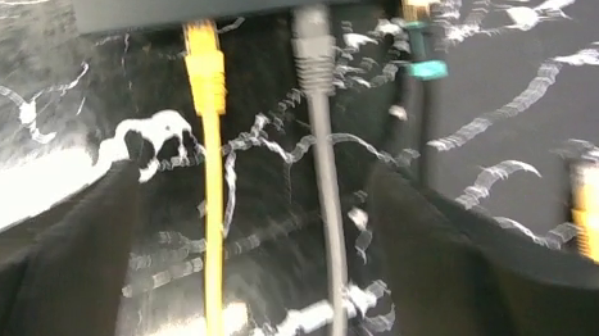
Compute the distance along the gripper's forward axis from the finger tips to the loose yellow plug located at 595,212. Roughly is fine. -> Roughly 3 cm.
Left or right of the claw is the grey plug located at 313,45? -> Right, no doubt.
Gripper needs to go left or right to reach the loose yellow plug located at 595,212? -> From what I can see, right.
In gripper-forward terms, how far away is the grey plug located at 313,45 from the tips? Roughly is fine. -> Estimated 6 cm.
